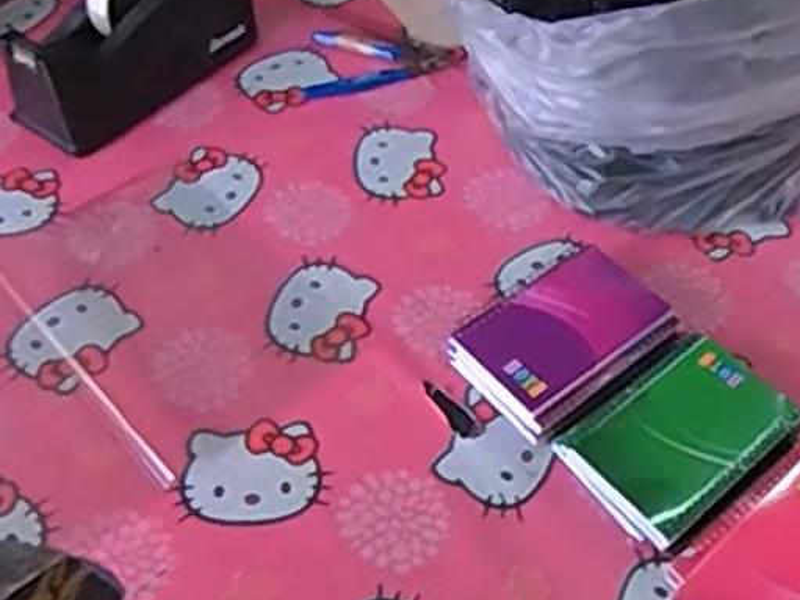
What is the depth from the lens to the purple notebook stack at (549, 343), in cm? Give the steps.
Edge pixels: (485, 399), (633, 276)
Physical size across the line of sight ≈ 12.8 cm
Size in pixels = √((633 − 485)² + (399 − 276)²) = 192 px
Focal length ≈ 1050 px
Distance from the camera = focal length × physical size ÷ size in pixels = 1050 × 12.8 ÷ 192 = 70.0 cm
